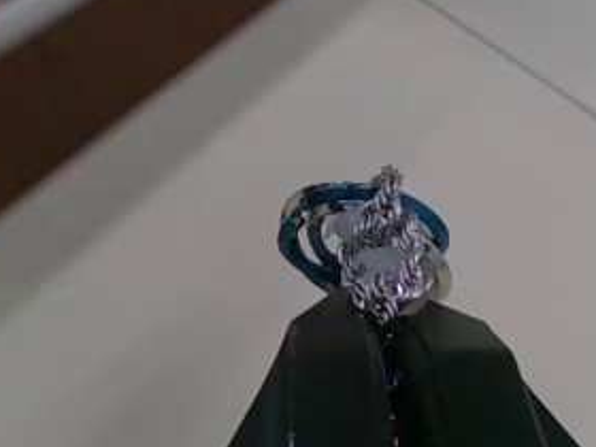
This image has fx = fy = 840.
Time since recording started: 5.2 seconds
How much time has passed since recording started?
5.2 seconds have passed since recording started.
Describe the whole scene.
Two dark gripper fingers reach up from the bottom edge and hold a small shiny trinket with blue and silver loops and a twisted metallic cord. Behind it is a plain pale surface with a thin line at the upper right. A blurry dark brown band crosses the upper left corner.
Please report the distance between the lens and the trinket near (375, 245). Use centimetres.
around 9.2 cm
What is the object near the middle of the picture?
Shiny rings with a silvery twisted cord
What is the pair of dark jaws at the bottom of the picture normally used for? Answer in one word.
Gripping
